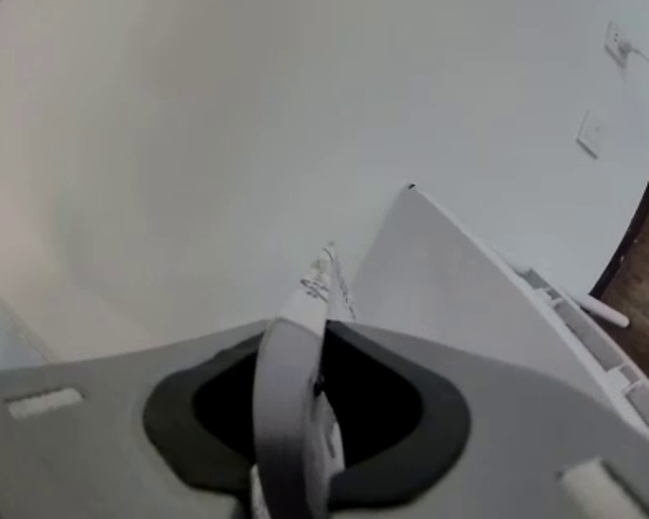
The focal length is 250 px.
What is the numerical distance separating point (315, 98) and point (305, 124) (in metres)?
0.05

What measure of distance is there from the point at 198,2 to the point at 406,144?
48.2 centimetres

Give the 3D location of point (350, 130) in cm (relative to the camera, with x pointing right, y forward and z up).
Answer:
(4.7, 38.8, 21.8)

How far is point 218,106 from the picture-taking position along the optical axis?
37.8 cm

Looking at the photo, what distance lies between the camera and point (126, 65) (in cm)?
33.3

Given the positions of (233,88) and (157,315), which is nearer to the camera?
(233,88)

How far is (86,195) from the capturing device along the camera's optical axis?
0.50 meters

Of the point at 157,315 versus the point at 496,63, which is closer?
the point at 496,63

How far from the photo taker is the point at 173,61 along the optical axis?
0.33m

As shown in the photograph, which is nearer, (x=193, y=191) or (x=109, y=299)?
(x=193, y=191)

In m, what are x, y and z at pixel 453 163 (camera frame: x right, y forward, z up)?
(0.236, 0.400, 0.163)

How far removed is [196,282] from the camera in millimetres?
596

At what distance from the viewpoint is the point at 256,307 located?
0.62 m

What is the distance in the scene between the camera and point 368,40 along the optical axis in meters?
0.31

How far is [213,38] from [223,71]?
0.07 metres

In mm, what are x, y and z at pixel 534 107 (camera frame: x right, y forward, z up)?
(399, 329, 255)

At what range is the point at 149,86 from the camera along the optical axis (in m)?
0.36

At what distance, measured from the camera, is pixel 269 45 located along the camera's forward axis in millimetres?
319

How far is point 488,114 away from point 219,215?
1.832ft

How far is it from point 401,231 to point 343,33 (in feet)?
1.18

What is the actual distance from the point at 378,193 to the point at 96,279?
88.5 centimetres
